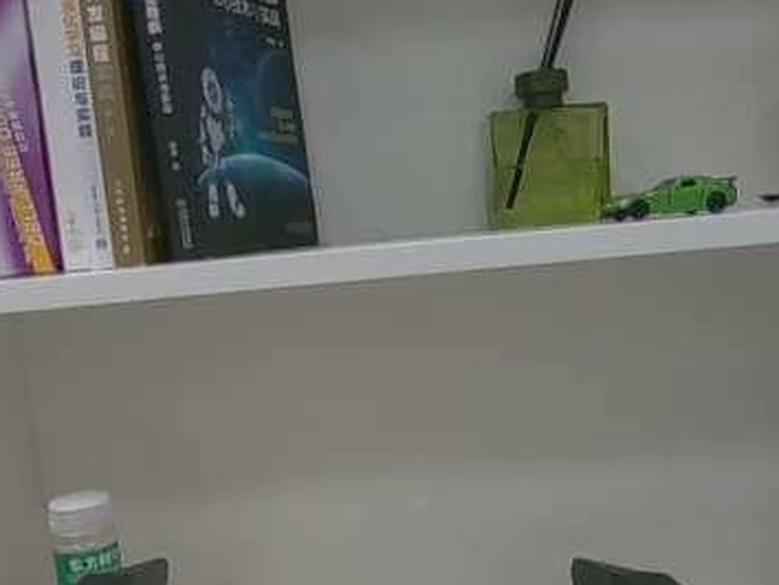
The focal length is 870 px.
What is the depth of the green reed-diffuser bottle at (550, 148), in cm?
65.4
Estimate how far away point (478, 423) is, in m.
0.736
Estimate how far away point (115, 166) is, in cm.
51.2
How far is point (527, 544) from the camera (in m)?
0.754
